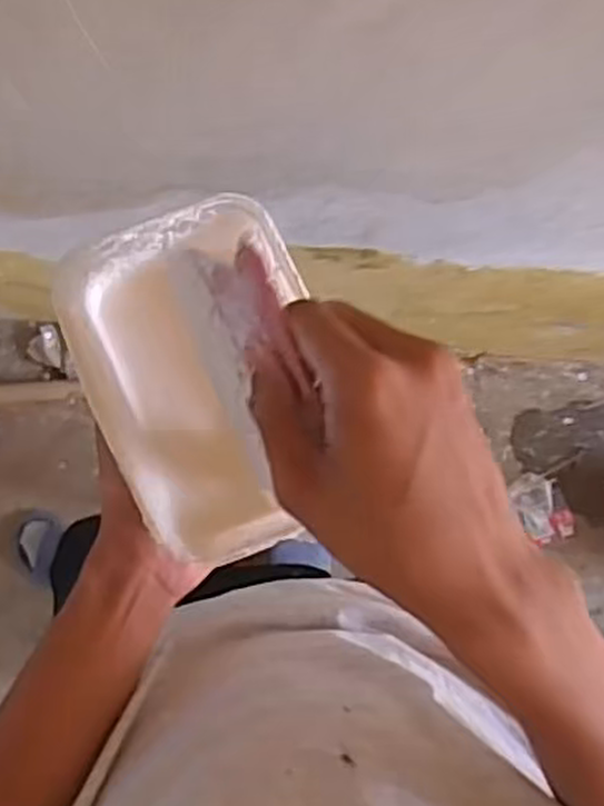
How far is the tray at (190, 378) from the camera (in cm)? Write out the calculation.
Edges: (209, 197), (207, 566)
Real size ≈ 19.0 cm
Apparent size = sqrt((209 - 207)^2 + (566 - 197)^2) = 369 px
Focal length ≈ 850 px
Distance from the camera = focal length * real size / apparent size = 850 * 19.0 / 369 = 43.8 cm
